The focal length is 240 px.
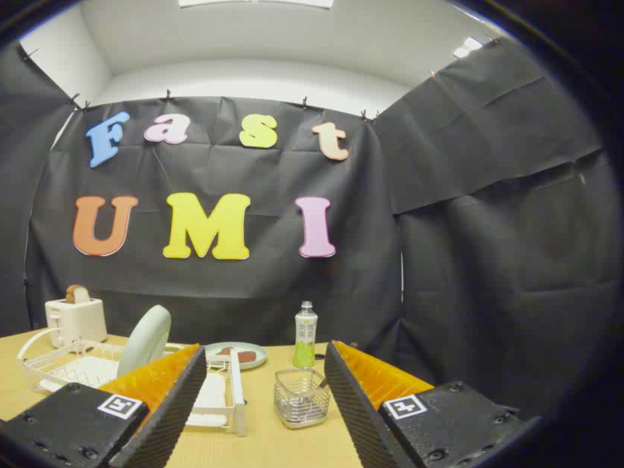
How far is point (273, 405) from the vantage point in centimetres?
34.6

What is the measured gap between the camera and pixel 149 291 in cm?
74.8

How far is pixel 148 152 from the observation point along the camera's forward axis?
34.25 inches

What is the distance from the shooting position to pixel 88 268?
25.97 inches

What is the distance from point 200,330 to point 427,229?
3.500ft

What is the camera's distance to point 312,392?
0.937ft

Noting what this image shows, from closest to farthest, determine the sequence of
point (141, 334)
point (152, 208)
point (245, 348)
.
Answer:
point (141, 334) → point (245, 348) → point (152, 208)

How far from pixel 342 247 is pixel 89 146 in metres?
1.398

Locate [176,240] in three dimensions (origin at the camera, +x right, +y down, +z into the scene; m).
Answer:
(-0.524, 0.024, 0.842)

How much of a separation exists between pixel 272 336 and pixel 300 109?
4.437 ft

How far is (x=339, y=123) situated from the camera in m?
1.281

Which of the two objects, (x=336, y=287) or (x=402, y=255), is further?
(x=402, y=255)

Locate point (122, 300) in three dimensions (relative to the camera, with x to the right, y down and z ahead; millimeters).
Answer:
(-730, 293, 693)

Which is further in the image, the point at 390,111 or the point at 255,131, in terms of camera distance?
the point at 390,111

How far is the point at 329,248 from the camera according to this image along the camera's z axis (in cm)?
105.1

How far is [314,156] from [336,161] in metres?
0.118

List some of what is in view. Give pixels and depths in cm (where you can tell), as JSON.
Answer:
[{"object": "small wire basket", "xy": [301, 399]}, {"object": "pale green plate", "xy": [145, 339], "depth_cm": 25.2}, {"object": "green bottle", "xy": [305, 335], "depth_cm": 59.1}, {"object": "white dish rack", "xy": [81, 366]}, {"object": "table", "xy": [247, 456]}, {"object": "white toaster", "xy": [76, 318], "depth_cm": 36.4}]

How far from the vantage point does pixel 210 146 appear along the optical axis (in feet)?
3.253
